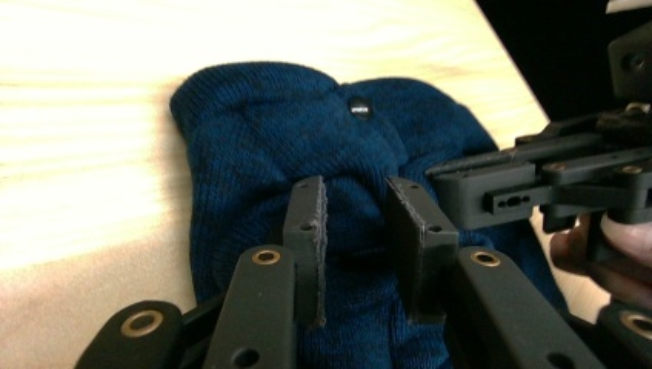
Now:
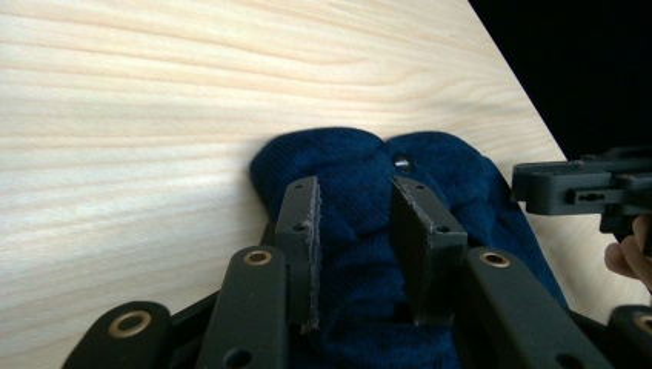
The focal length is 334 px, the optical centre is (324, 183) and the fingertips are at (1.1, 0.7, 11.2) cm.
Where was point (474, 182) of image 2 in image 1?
[441, 129]
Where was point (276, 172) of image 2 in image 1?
[194, 108]
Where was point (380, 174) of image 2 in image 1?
[328, 116]
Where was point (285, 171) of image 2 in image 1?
[205, 107]
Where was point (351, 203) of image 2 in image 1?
[286, 147]
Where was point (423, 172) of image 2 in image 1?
[383, 120]
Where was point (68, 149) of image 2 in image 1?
out of view
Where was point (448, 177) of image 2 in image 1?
[410, 125]
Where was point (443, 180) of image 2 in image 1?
[404, 129]
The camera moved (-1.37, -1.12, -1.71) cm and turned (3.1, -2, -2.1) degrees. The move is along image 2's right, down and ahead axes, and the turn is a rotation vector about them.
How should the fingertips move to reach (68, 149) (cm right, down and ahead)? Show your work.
In image 1: out of view, so can't triangulate
Depth: about 10.5 cm
Right of the camera = (x - centre x) * depth / focal length = (68 - 324) * 10.5 / 334 = -8.0 cm
Down from the camera = (y - centre y) * depth / focal length = (149 - 183) * 10.5 / 334 = -1.1 cm
From the fingertips = (right, down, depth) - fingertips = (-8.0, -1.1, 10.5) - (1.1, 0.7, 11.2) = (-9.1, -1.8, -0.7) cm
Would closing now pinch that exact spot? no
